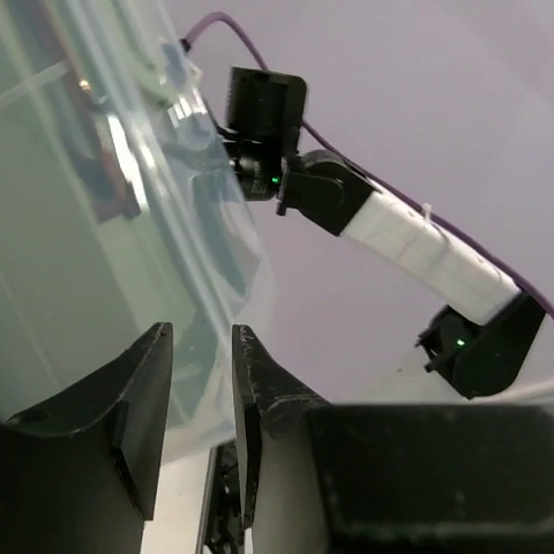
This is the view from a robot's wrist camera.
Operator: What is the fingertip distance to the translucent lid (centimeters)? Roughly is fine.
Robot: 9 centimetres
